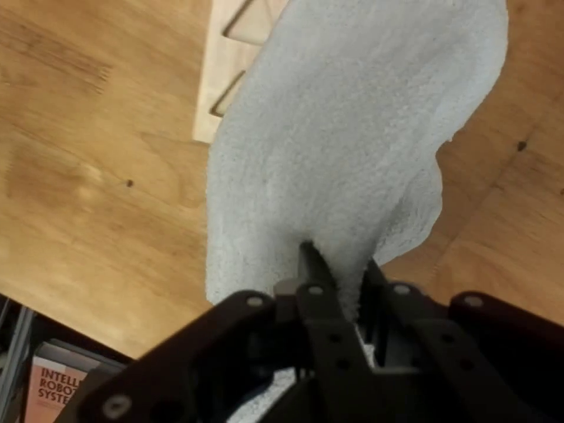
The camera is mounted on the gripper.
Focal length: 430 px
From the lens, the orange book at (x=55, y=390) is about 0.819 m away.
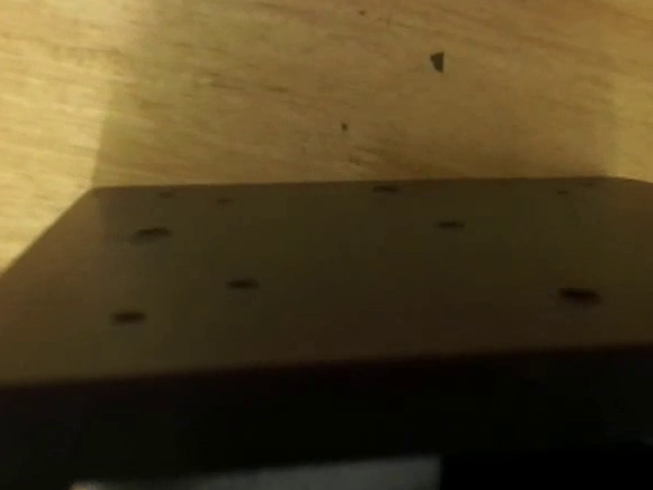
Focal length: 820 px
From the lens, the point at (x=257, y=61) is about 0.196 m away.
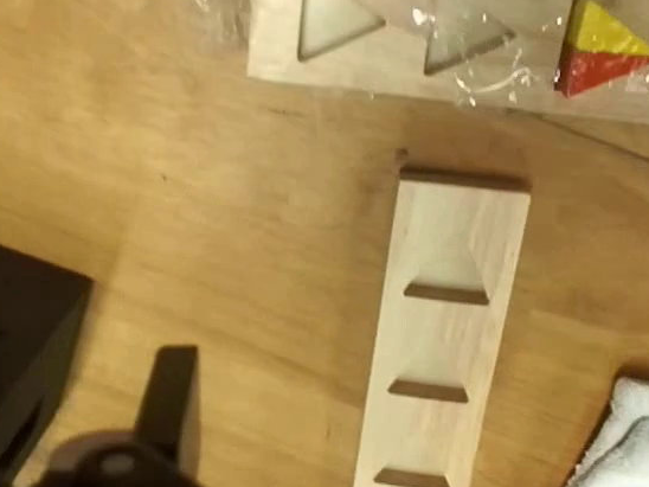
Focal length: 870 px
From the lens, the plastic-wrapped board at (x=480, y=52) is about 0.331 m away.
